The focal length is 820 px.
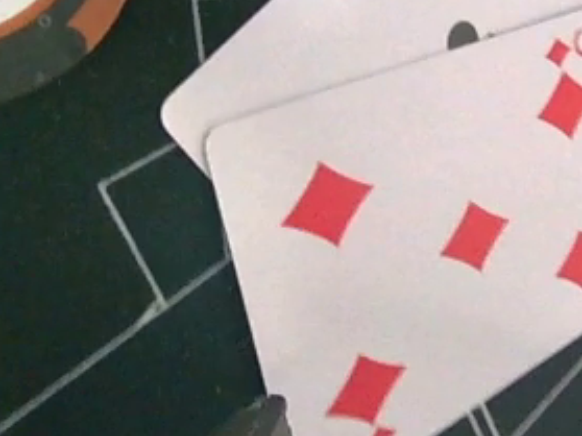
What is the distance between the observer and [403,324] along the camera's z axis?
129 millimetres

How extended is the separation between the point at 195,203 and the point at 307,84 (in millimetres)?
22

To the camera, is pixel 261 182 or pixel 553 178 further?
pixel 553 178

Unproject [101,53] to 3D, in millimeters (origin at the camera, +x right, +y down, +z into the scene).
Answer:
(-22, -19, 98)

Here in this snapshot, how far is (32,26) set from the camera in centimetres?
8.4

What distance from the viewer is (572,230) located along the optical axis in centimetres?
14.7

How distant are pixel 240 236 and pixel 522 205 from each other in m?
0.054

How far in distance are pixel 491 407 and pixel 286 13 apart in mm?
80

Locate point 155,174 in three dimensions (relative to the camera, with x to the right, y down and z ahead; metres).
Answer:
(-0.016, -0.006, 0.104)

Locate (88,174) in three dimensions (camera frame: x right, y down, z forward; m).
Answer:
(-0.023, -0.005, 0.100)

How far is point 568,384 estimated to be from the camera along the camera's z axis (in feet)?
0.512

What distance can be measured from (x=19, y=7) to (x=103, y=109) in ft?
0.062

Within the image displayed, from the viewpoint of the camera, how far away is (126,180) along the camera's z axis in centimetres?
10.2

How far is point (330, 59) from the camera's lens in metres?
0.113

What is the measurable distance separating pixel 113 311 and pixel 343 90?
0.138ft

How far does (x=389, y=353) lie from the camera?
0.422ft

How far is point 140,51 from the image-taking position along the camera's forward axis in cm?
10.0

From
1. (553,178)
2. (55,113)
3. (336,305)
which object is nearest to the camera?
(55,113)

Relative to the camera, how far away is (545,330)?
0.148 m

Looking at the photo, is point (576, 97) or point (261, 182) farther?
point (576, 97)

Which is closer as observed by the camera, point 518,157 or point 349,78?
point 349,78

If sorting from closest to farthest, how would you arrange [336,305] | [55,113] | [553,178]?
[55,113] → [336,305] → [553,178]

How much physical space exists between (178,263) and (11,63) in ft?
0.114
